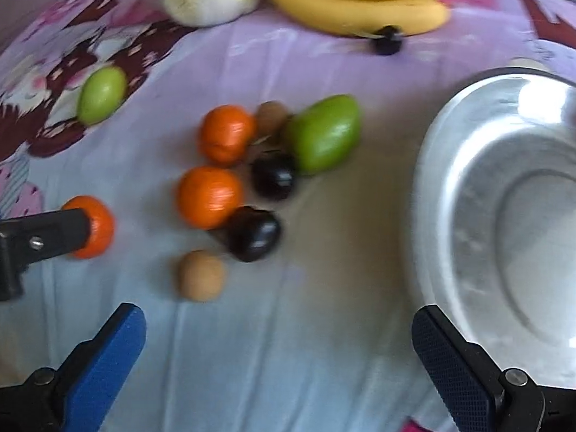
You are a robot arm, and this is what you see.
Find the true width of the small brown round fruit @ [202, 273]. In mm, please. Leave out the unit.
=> 26
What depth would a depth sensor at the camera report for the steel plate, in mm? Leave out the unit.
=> 150
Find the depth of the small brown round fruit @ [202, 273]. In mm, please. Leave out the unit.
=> 162
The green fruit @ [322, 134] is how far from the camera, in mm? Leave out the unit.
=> 179
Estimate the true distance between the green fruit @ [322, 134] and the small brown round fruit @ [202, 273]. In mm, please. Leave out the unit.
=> 98
